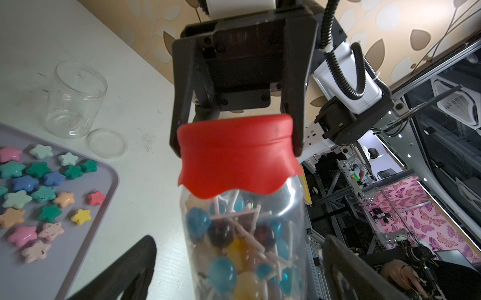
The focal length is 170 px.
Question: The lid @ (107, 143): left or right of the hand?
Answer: left

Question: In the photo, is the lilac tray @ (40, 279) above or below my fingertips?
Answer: below

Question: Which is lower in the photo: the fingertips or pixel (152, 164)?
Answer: the fingertips

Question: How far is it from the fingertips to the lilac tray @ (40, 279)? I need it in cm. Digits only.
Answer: 29.9

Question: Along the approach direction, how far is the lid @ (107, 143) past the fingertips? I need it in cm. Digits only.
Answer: 26.2

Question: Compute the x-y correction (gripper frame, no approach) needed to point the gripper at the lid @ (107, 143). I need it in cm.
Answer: left by 28.1; down by 6.2

